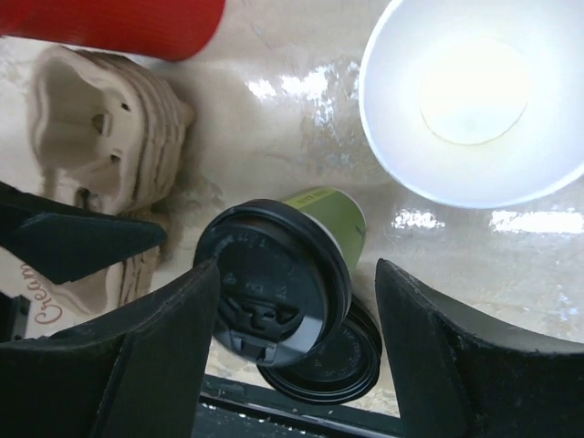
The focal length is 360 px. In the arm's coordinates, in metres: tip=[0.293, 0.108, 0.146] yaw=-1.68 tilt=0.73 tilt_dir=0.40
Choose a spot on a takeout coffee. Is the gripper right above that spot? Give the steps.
Takeout coffee: at (274, 278)
Going straight down, the gripper lands at: (310, 256)
Gap right in the image ≈ -0.018 m
Gap up in the image ≈ -0.013 m
Image right, in the arm's axes = (cos(yaw), sin(yaw)) = (cos(-1.68), sin(-1.68)) = (-0.109, -0.994)
Image up, in the arm's axes = (-sin(yaw), cos(yaw)) = (0.994, -0.109)
Move = gap right · image right + gap up · image up = -0.018 · (-0.109, -0.994) + (-0.013) · (0.994, -0.109) = (-0.011, 0.019) m
Target = tip + move = (0.293, 0.108) + (-0.011, 0.019) = (0.282, 0.127) m
Length of the move = √((-0.011)² + 0.019²) = 0.022 m
Lined up (within 0.02 m)? 0.022 ≥ 0.02, so no
